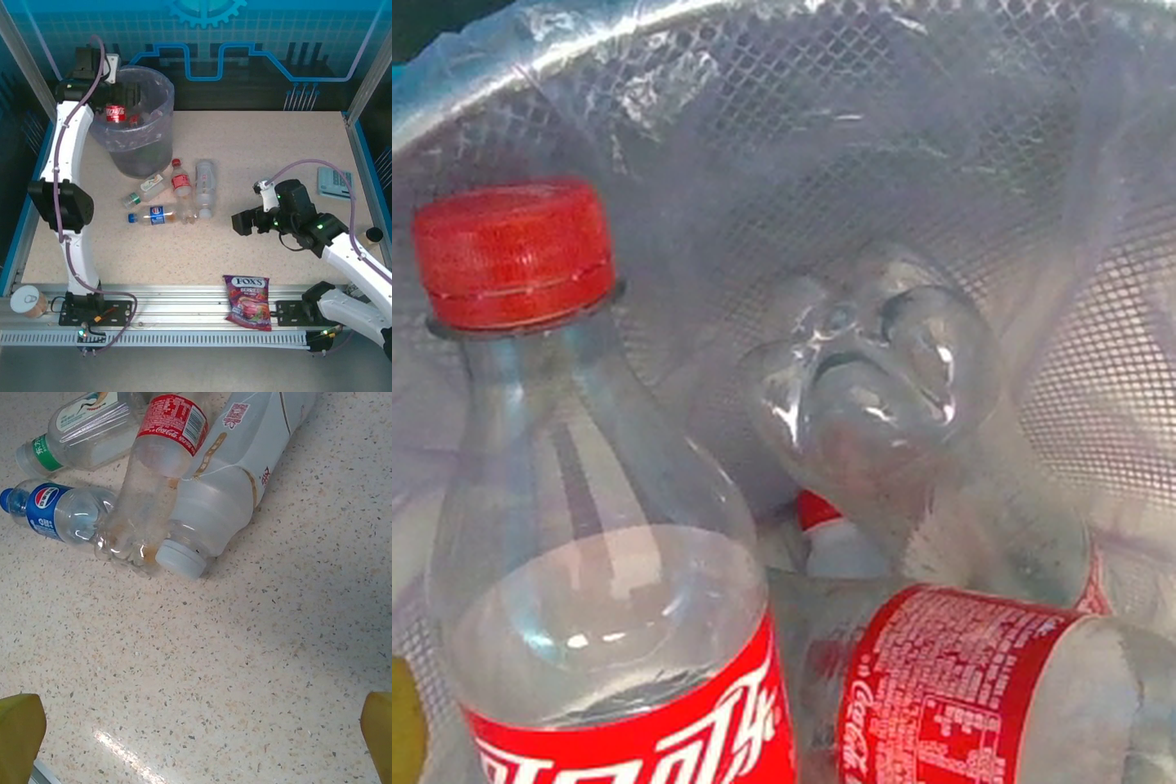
Up-down offset from the TCP line to the red-labelled bottle near (1017, 751), per the wrist camera in metres? A rough figure will do. Answer in a sentence.
Moving 0.07 metres down aligns it.

pointing at the bin near (1017, 10): required horizontal and vertical move
[metres] A rough figure will do. Tell me briefly.
0.03 metres right and 0.06 metres up.

Is it a move to the right to line the TCP up with the red-labelled bottle near (1017, 751)? Return a boolean.
true

How far forward, along the gripper's axis, is the red-capped cola bottle near (596, 614) from the tips of the jaws in metres? A rough figure will do. Tell me briefly.
0.05 metres along the approach axis.

Is the red-capped cola bottle near (596, 614) located at the right of the gripper, in this picture? Return a boolean.
false

